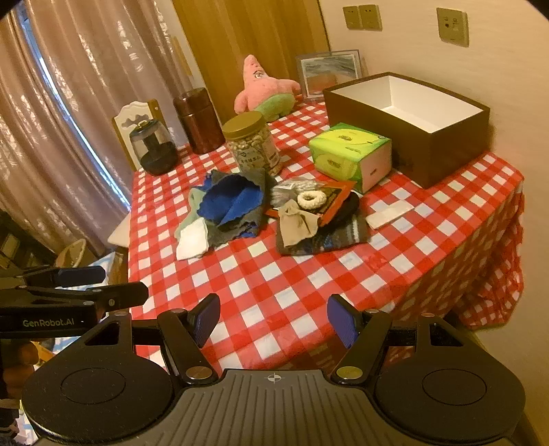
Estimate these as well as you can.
**How much distance separates the camera from pixel (277,196)?**
47.0 centimetres

**How much distance separates the camera from pixel (226,227)?**
46.6 centimetres

**How much distance separates the camera from pixel (439,397)?**
4.2 centimetres

**How much distance separates the camera from pixel (298,84)?**
76.5 centimetres

**How much distance separates the camera from pixel (338,426)?**
4.0 centimetres

**How much distance separates the camera from pixel (319,219)?**
36.9 centimetres

